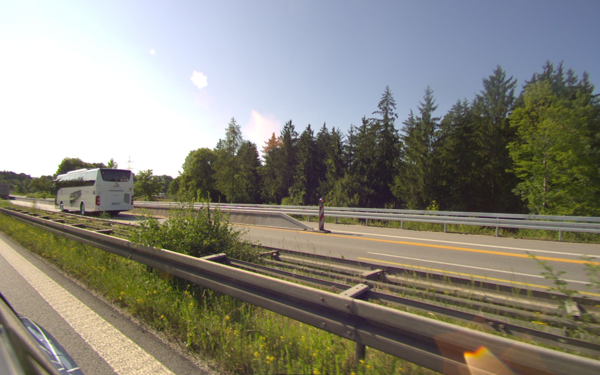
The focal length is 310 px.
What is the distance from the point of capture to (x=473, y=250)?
9.33m

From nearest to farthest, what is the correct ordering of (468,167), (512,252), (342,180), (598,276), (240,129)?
(598,276) < (512,252) < (240,129) < (468,167) < (342,180)

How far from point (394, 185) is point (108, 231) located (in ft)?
134

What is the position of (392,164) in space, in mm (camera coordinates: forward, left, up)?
(46602, -14535, 3153)

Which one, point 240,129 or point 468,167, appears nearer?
point 240,129

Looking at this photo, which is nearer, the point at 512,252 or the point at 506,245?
the point at 512,252

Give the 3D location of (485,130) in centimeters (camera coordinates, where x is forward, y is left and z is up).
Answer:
(3896, -2381, 680)

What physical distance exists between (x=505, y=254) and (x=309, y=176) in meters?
48.4

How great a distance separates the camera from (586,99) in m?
29.8

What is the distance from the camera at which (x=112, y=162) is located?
55.8 meters

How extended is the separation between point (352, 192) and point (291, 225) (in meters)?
29.5

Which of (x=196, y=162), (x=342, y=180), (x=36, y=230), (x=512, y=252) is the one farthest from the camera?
(x=196, y=162)

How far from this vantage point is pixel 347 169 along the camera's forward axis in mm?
45370

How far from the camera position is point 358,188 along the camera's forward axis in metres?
44.2

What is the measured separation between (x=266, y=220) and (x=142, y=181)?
1142cm

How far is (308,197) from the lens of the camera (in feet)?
188

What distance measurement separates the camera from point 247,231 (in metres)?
14.5

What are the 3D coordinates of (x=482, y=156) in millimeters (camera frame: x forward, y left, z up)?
(38263, -22977, 3545)

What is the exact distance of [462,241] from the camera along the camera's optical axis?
1115 cm

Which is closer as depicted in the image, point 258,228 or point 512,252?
point 512,252

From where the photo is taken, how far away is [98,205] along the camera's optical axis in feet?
70.7

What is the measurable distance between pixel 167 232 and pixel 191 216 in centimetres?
665

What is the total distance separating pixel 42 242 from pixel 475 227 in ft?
58.3
